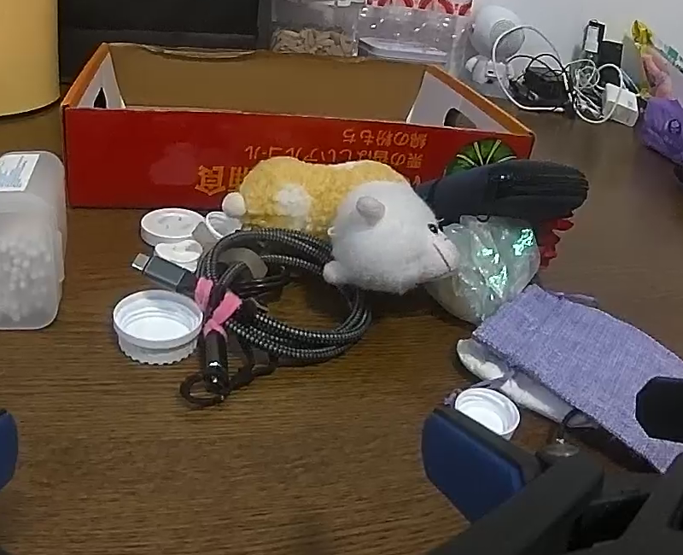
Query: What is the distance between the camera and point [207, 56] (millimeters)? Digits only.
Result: 577
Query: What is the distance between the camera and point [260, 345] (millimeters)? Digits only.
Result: 281
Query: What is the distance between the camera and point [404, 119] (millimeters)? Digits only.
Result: 657
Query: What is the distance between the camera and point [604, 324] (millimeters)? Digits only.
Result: 338
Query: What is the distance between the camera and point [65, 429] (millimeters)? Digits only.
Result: 233
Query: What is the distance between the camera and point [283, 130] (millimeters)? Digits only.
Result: 400
